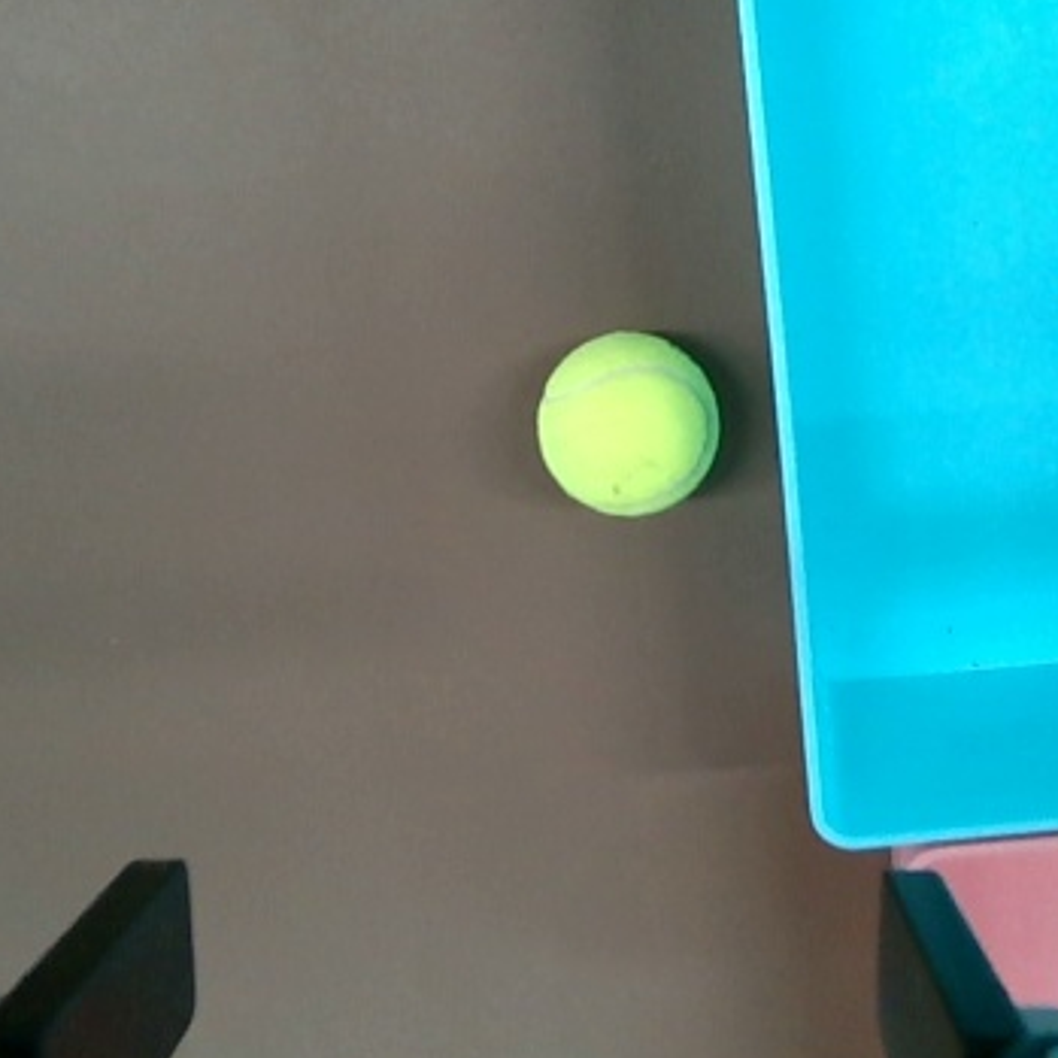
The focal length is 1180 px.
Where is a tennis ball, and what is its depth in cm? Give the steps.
Position in the image: (626, 419)
Endpoints: (627, 331), (627, 513)
Size in the image = 513 - 331 = 182 px
True size ~ 6.8 cm
Distance from the camera = focal length * true size / size in the image = 1180 * 6.8 / 182 = 44.1 cm
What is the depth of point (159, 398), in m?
0.471
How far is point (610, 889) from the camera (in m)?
0.531
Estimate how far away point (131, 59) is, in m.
0.432
